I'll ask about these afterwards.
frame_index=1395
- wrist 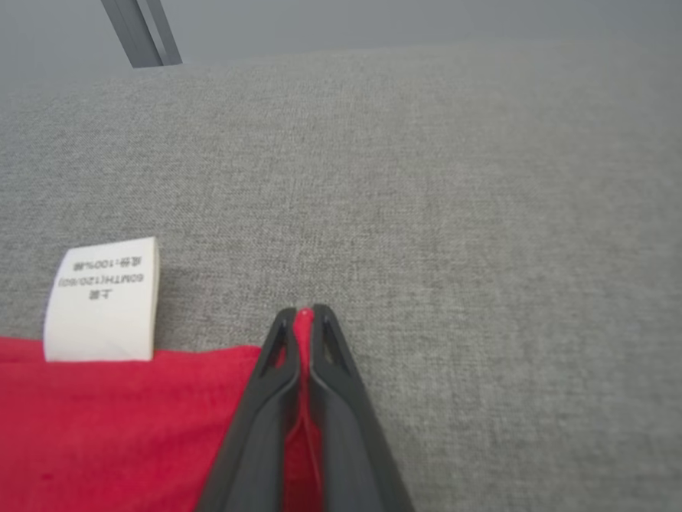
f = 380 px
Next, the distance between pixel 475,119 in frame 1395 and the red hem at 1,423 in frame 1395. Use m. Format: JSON {"estimate_m": 0.171}
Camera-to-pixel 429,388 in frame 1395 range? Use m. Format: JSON {"estimate_m": 0.082}
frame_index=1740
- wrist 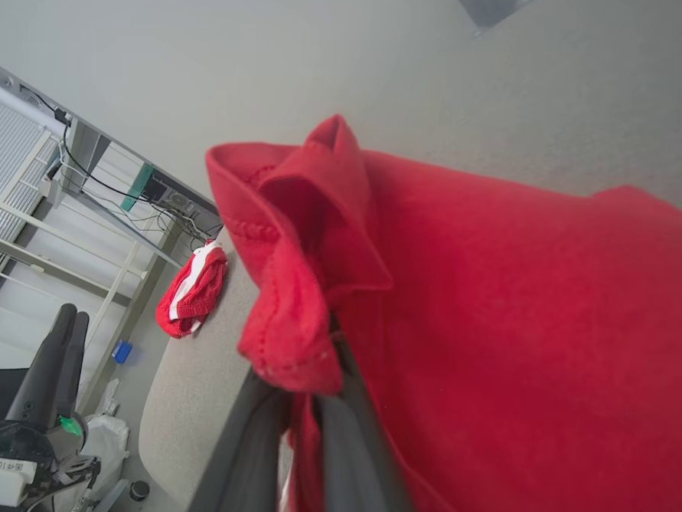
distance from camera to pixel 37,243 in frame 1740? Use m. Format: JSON {"estimate_m": 2.070}
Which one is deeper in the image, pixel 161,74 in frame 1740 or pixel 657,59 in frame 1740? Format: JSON {"estimate": "pixel 161,74 in frame 1740"}
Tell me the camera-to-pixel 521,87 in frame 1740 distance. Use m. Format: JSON {"estimate_m": 0.269}
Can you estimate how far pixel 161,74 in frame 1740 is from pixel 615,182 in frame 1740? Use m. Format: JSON {"estimate_m": 0.937}
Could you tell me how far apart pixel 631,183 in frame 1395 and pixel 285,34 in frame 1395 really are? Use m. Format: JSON {"estimate_m": 0.455}
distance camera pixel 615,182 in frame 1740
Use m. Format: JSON {"estimate_m": 0.185}
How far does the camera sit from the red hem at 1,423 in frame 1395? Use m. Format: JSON {"estimate_m": 0.077}
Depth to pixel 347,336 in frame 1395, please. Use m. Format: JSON {"estimate_m": 0.091}
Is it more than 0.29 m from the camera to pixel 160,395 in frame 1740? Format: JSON {"estimate": true}
